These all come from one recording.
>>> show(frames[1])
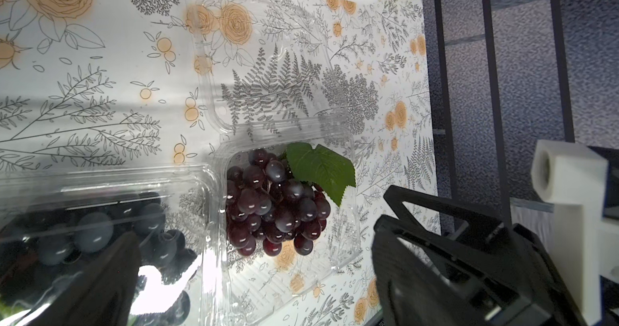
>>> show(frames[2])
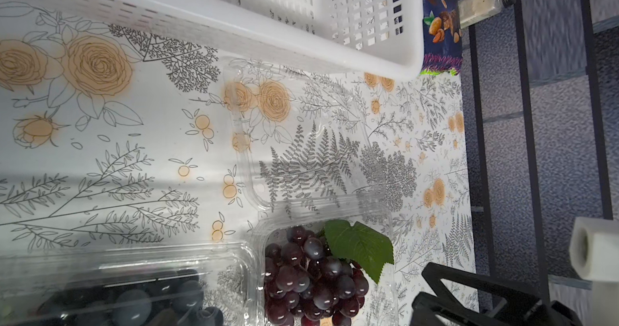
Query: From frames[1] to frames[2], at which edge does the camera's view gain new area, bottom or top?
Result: Top
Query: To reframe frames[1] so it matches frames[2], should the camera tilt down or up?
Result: Up
